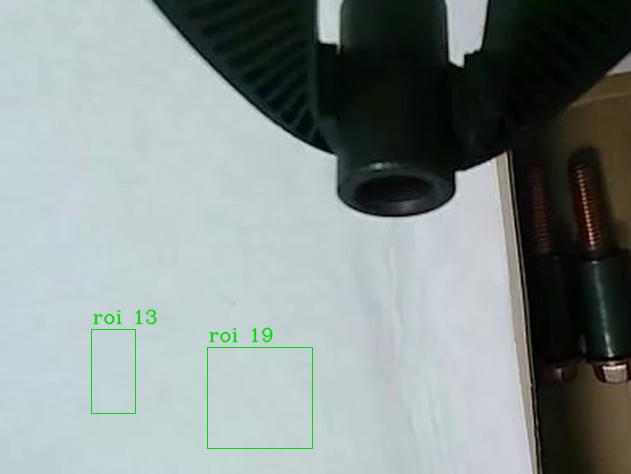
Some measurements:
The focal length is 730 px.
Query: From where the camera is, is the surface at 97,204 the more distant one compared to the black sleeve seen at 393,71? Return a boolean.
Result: True
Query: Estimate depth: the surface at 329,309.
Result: About 25.5 centimetres.
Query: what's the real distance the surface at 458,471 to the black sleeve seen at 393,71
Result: About 18.0 centimetres.
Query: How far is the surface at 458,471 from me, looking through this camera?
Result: About 26.1 centimetres.
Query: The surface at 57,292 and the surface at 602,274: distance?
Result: About 18.5 centimetres.
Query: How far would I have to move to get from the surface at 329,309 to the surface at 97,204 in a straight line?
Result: About 8.7 centimetres.
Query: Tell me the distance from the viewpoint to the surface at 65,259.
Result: About 26.0 centimetres.
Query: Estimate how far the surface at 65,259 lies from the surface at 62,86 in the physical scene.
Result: About 5.9 centimetres.
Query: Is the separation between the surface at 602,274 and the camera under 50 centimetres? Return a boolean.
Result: True
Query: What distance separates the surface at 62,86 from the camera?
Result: About 25.1 centimetres.
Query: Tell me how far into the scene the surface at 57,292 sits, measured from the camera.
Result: About 26.2 centimetres.
